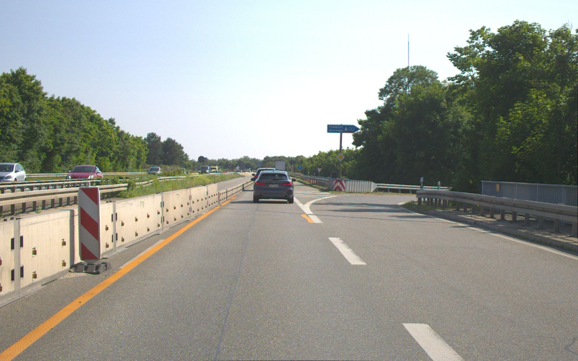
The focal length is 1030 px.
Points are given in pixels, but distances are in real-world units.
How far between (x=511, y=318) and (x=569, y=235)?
12.1m

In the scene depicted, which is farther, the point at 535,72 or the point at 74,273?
the point at 535,72

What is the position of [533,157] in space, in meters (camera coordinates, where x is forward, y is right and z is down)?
(36.54, 8.74, -0.69)

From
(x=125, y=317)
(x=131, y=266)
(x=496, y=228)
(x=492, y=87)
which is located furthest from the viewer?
(x=492, y=87)

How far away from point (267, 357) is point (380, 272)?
6.81 metres

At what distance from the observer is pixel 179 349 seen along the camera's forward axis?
8454 millimetres

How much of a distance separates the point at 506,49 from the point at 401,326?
1350 inches

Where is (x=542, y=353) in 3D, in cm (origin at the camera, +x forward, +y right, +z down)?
(844, 209, 143)

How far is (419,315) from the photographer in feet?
34.9

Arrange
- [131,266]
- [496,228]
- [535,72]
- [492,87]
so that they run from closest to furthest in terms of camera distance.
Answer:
1. [131,266]
2. [496,228]
3. [535,72]
4. [492,87]

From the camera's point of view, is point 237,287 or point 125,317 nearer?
point 125,317

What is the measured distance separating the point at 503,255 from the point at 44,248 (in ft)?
28.0

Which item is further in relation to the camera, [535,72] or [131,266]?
[535,72]

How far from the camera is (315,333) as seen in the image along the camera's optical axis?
366 inches

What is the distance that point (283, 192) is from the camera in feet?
144

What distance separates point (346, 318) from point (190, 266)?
5.51 m

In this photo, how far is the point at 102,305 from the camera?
36.2ft

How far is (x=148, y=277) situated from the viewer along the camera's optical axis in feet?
46.3

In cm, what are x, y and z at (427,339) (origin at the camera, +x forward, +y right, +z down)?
(911, 124, 143)

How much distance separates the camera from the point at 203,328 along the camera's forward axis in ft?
31.4

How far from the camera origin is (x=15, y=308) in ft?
35.7

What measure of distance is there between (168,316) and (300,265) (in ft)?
18.3

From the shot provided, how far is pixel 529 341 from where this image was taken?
9.06m
